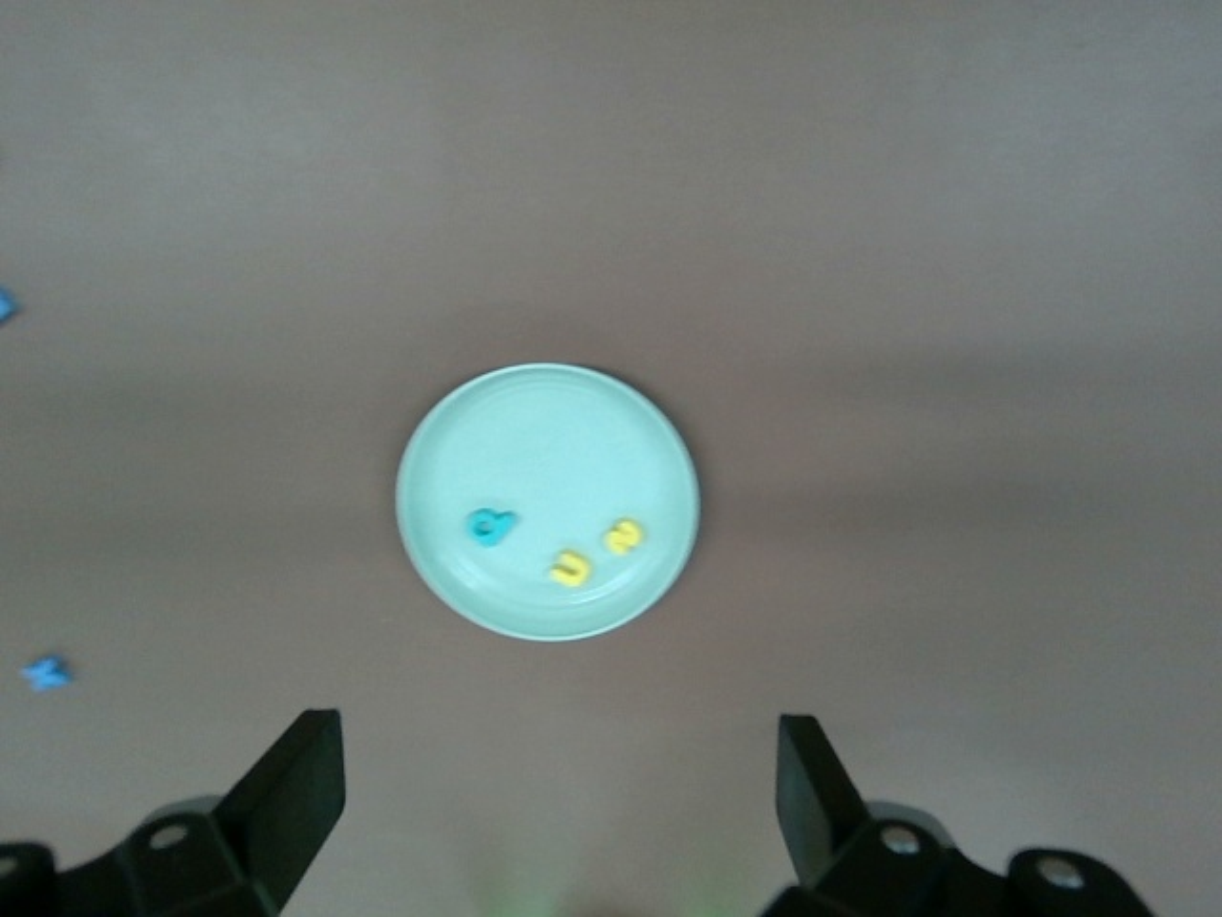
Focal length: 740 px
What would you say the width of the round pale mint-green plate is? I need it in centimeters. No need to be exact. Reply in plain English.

The physical width of the round pale mint-green plate comes out to 20 cm.

